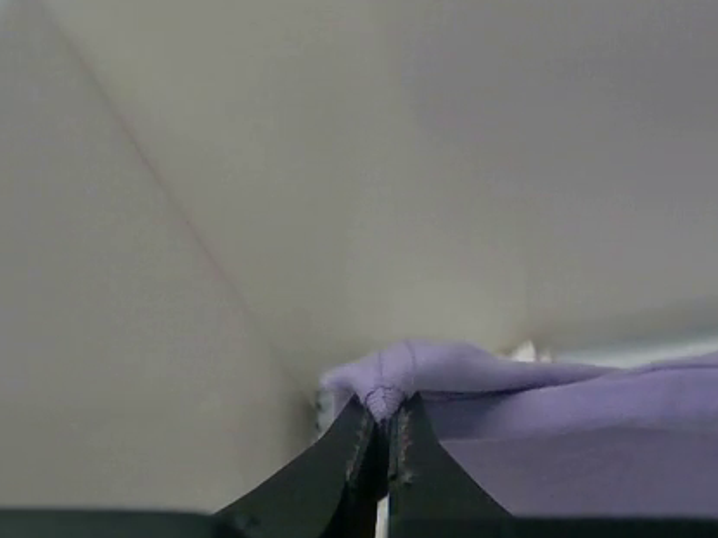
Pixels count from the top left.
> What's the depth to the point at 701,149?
~0.57 metres
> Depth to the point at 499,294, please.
~0.72 metres
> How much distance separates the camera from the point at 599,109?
~0.55 metres
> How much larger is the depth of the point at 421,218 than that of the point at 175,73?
~0.10 metres
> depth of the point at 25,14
~0.49 metres
